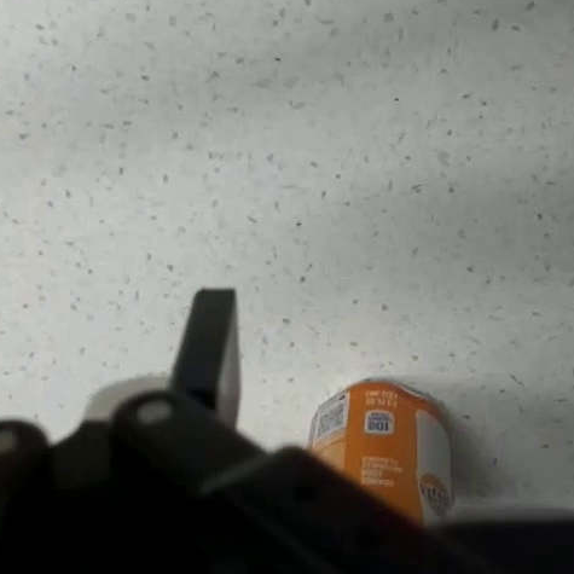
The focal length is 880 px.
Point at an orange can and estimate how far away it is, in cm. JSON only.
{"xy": [380, 427], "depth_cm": 32.2}
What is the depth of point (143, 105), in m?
0.313
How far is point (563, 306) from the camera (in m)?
0.330
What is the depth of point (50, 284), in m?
0.348
